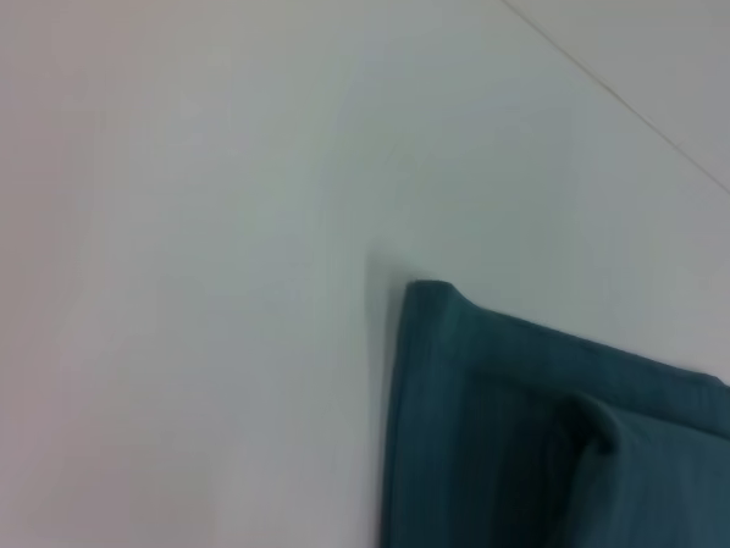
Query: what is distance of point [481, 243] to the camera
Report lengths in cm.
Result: Roughly 26.5 centimeters.
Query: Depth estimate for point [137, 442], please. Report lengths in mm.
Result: Roughly 176 millimeters.
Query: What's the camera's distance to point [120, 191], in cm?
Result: Roughly 19.1 centimeters.
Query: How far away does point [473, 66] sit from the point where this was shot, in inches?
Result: Roughly 11.5 inches.
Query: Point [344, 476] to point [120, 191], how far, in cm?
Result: Roughly 9.7 centimeters.
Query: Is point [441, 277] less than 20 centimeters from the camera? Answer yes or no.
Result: No.
